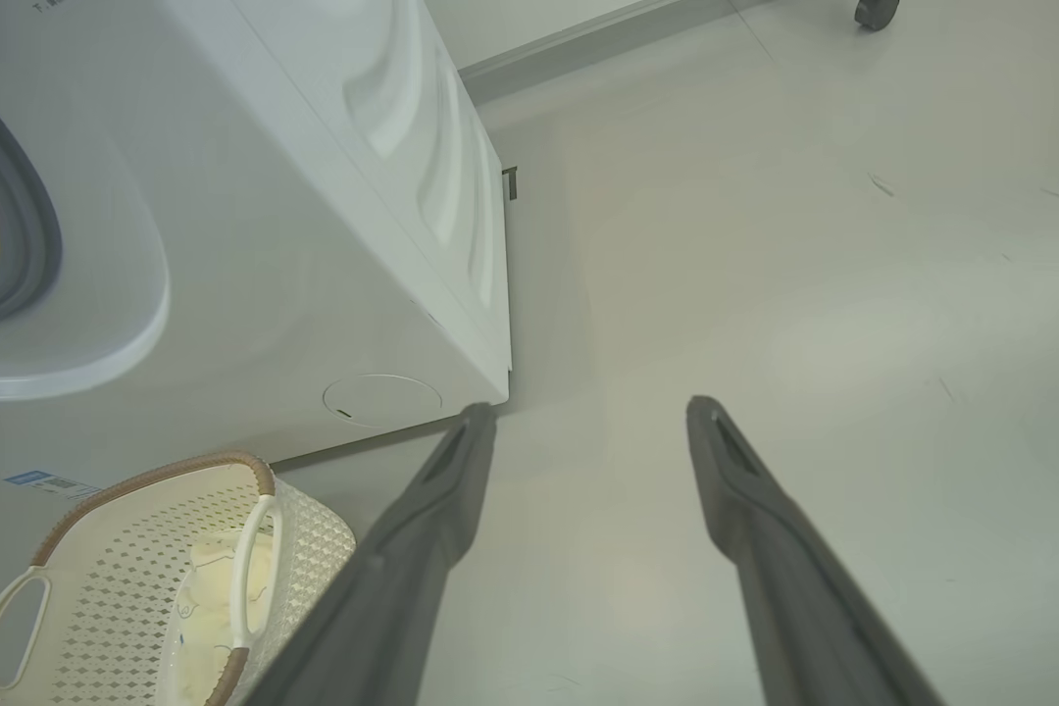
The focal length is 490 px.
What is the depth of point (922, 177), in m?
0.55
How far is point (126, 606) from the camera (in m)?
0.47
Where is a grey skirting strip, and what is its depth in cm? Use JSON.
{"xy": [554, 54], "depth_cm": 87.0}
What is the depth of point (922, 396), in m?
0.42
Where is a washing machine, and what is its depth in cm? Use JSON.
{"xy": [289, 244], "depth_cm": 30.3}
